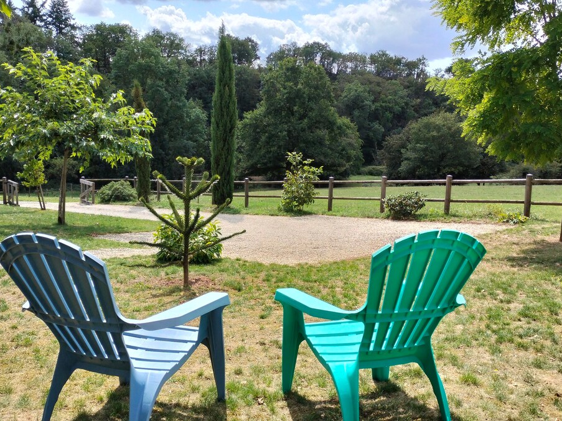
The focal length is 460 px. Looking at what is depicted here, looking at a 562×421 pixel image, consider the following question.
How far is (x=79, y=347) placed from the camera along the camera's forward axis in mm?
2259

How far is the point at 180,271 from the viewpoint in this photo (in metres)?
5.89

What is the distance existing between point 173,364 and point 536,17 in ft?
27.6

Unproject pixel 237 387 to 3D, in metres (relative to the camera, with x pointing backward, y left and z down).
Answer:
(-2.81, 0.27, 1.09)

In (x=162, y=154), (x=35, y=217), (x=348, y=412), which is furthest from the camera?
(x=162, y=154)

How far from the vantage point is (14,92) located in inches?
400

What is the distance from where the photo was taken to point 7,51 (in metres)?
35.7

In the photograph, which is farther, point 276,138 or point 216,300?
point 276,138

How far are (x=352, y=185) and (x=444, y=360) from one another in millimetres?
36653

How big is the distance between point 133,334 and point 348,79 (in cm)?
6077

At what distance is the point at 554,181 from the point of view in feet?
38.1

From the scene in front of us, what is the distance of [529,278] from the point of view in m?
5.63

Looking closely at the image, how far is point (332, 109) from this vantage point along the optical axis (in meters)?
39.5

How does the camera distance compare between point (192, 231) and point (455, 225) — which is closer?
point (192, 231)

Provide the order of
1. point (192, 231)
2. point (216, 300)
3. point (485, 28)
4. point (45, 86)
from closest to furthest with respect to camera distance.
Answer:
1. point (216, 300)
2. point (192, 231)
3. point (485, 28)
4. point (45, 86)

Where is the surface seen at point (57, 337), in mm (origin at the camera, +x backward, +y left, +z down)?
(-2272, 1116, 634)

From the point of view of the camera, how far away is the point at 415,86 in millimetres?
59584

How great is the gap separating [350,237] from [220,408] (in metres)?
7.17

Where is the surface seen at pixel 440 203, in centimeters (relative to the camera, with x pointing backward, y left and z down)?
(-2061, -714, -34)

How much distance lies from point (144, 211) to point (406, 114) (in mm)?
46113

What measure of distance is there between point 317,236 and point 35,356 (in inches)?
270

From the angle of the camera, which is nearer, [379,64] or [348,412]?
[348,412]

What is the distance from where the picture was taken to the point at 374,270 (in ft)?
6.98
